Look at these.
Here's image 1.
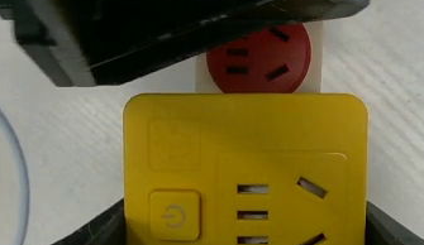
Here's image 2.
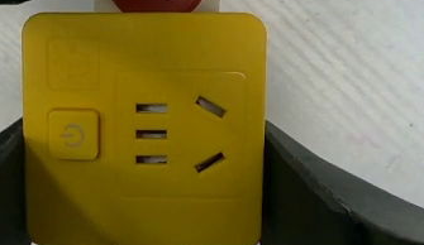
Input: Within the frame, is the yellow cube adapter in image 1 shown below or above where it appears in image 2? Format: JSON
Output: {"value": "below"}
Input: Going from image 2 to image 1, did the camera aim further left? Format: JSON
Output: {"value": "yes"}
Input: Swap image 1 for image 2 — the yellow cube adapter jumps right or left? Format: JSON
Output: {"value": "left"}
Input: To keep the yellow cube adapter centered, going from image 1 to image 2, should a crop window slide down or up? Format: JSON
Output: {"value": "up"}
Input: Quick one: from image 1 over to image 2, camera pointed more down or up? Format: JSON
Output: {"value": "down"}
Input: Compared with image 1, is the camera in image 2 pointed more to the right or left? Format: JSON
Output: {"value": "right"}
